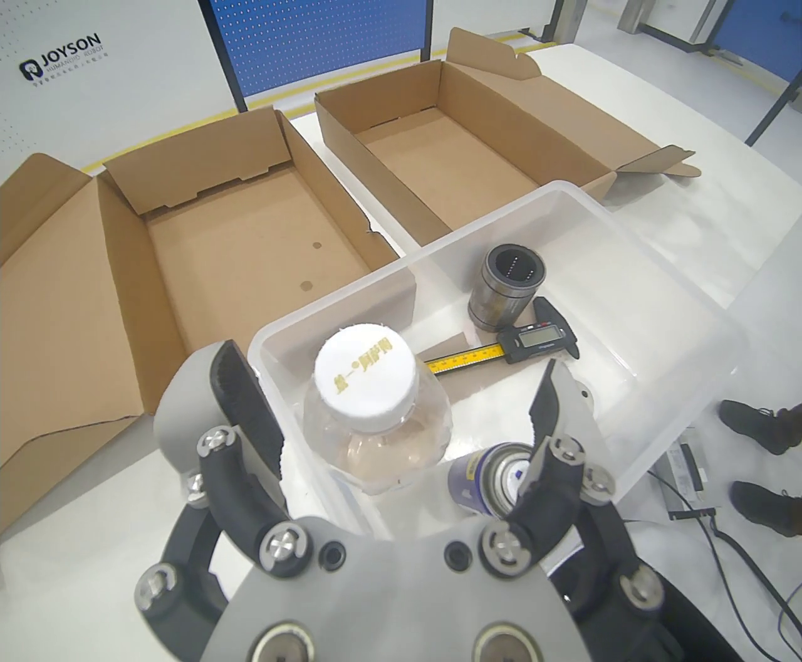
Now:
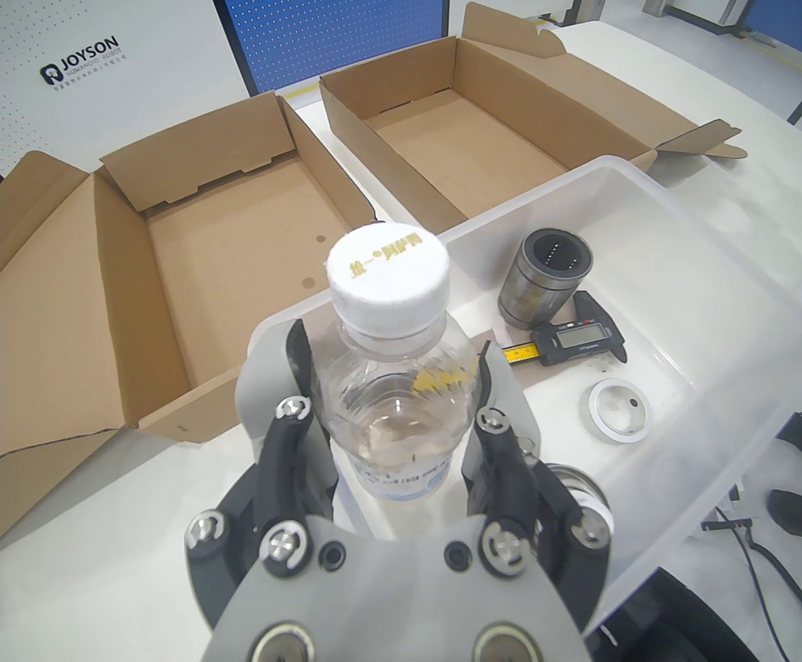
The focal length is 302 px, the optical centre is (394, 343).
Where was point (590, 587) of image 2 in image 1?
on the gripper
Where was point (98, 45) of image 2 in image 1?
[79, 42]
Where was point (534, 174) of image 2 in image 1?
[509, 190]
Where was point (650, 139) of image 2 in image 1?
[611, 161]
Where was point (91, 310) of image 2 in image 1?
[104, 308]
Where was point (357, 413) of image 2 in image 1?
moved
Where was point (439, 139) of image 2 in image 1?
[425, 155]
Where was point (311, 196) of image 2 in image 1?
[306, 205]
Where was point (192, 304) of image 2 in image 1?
[195, 304]
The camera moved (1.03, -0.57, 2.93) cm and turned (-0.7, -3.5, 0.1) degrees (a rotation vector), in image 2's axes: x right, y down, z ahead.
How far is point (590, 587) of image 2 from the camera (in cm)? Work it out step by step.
Same point in image 1: it moves with the camera, so can't triangulate
Depth ~ 6.0 cm
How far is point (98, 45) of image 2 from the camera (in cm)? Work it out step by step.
Same point in image 1: (79, 42)
Lens distortion: too large to triangulate
Depth ~ 125.5 cm
